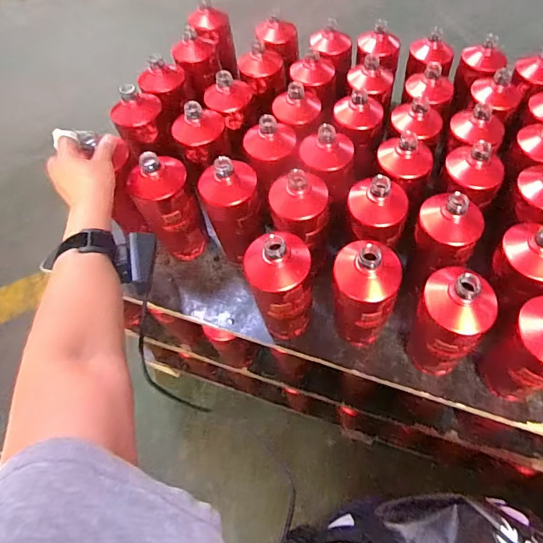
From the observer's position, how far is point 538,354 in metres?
0.423

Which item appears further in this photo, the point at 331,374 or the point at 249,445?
the point at 249,445

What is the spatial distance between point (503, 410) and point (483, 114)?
0.420 metres

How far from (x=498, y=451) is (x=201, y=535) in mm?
693

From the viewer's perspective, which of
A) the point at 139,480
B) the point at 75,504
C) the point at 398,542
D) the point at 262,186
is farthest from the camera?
the point at 262,186

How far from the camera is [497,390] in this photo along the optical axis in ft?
1.795

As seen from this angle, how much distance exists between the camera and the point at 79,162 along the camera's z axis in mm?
541

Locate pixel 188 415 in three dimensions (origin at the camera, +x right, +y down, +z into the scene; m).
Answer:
(-0.207, 0.360, 1.204)

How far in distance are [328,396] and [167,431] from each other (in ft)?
1.670

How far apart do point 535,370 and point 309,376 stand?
1.644 feet

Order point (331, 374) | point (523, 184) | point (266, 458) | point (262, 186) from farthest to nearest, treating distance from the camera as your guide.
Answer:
point (266, 458)
point (331, 374)
point (262, 186)
point (523, 184)

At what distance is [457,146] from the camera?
572 mm

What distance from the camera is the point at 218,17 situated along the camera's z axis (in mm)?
788

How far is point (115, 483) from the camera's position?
26.9cm

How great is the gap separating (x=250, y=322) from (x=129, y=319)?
32.4 centimetres

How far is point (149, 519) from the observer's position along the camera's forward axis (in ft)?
0.844

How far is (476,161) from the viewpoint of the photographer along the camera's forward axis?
0.517 meters

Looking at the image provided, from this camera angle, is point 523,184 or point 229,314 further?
point 229,314

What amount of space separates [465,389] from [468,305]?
7.54 inches

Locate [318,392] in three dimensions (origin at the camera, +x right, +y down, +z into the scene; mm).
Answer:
(104, 235, 886)

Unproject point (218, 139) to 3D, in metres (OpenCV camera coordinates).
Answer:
(-0.081, -0.212, 0.626)

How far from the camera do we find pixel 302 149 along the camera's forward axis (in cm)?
58.8

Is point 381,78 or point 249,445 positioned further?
point 249,445
